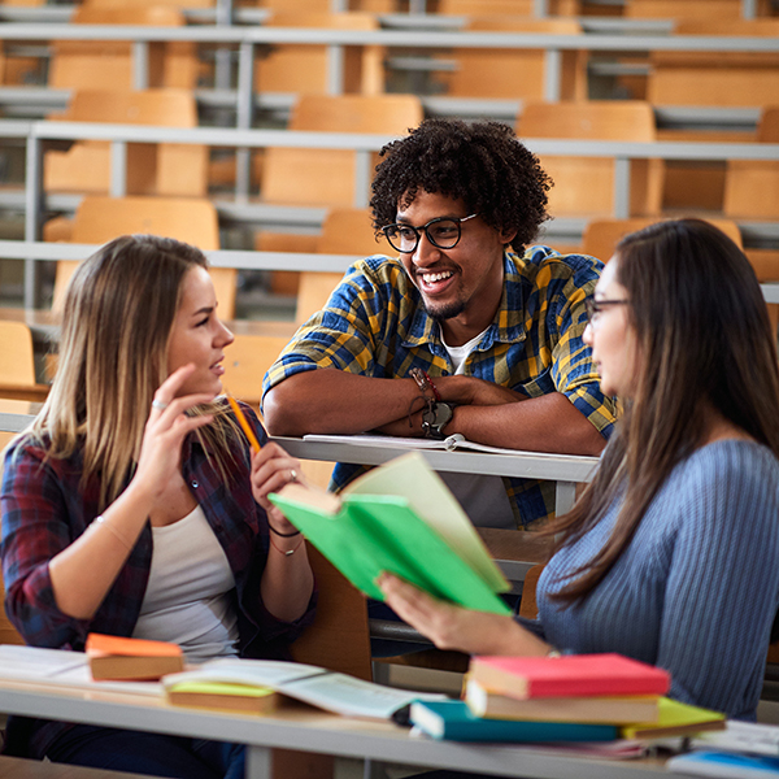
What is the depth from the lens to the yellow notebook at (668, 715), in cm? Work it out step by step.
Edges: (621, 728), (725, 720)
Real size across the line of sight ≈ 12.2 cm
Size in the image = √((725 − 621)² + (728 − 720)²) = 104 px
Focal length ≈ 2300 px
Depth = focal length × real size / size in the image = 2300 × 12.2 / 104 = 269.8 cm
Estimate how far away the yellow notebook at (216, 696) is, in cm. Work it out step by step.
Edges: (166, 692), (279, 700)
Real size across the line of sight ≈ 13.5 cm
Size in the image = √((279 − 166)² + (700 − 692)²) = 113 px
Depth = focal length × real size / size in the image = 2300 × 13.5 / 113 = 274.8 cm
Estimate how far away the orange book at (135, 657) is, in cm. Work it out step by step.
Edges: (88, 657), (183, 657)
Real size across the line of sight ≈ 11.6 cm
Size in the image = 183 − 88 = 95 px
Depth = focal length × real size / size in the image = 2300 × 11.6 / 95 = 280.8 cm
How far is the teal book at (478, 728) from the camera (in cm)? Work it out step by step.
Edges: (410, 721), (617, 727)
Real size across the line of sight ≈ 23.3 cm
Size in the image = √((617 − 410)² + (727 − 721)²) = 207 px
Depth = focal length × real size / size in the image = 2300 × 23.3 / 207 = 258.9 cm
